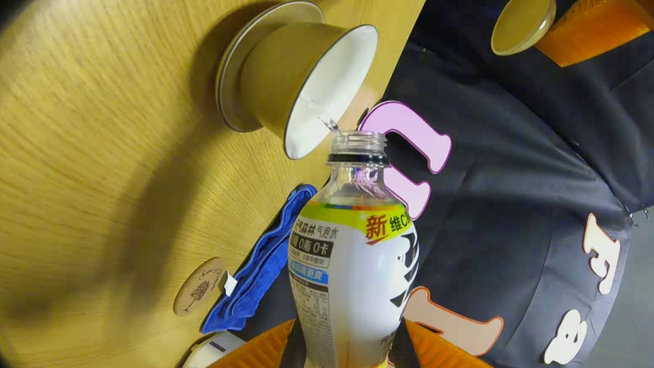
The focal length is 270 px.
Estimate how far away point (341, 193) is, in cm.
10.4
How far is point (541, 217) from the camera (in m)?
0.745
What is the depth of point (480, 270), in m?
0.666
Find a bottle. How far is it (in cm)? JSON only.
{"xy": [352, 265], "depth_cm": 9.3}
